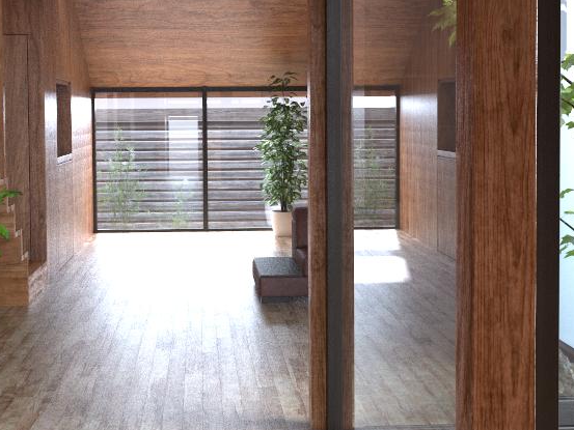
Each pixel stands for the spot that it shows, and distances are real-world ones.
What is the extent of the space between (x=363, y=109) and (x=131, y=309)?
135 inches

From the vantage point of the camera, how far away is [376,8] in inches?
103

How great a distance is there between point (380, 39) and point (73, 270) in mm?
5280

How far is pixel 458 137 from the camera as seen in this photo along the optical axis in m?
1.53

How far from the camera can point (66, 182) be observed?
7794mm

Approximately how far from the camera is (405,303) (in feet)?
7.67

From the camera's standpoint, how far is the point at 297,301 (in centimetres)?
620

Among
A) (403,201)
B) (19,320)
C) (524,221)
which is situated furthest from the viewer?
(19,320)

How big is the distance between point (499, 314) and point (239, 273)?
585 cm

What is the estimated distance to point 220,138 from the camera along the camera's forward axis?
32.2 ft

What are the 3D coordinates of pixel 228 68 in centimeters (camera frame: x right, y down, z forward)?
(-60, -152, 945)

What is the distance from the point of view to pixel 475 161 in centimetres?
145

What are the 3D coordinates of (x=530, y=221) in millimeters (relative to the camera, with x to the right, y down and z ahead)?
(382, 9, 1471)

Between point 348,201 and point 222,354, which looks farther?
point 222,354

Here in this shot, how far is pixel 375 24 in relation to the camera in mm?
2642

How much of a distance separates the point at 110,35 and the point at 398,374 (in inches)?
276

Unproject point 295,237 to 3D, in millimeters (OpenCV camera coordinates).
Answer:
(58, 162, 6639)

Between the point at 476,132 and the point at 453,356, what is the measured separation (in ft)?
2.06

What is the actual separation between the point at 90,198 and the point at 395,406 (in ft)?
24.4

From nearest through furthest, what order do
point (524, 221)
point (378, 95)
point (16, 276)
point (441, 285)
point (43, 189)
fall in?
point (524, 221) → point (441, 285) → point (378, 95) → point (16, 276) → point (43, 189)

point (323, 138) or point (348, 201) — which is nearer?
point (348, 201)

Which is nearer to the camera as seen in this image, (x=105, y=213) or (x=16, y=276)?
(x=16, y=276)

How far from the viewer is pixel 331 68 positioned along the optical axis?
3.45 m
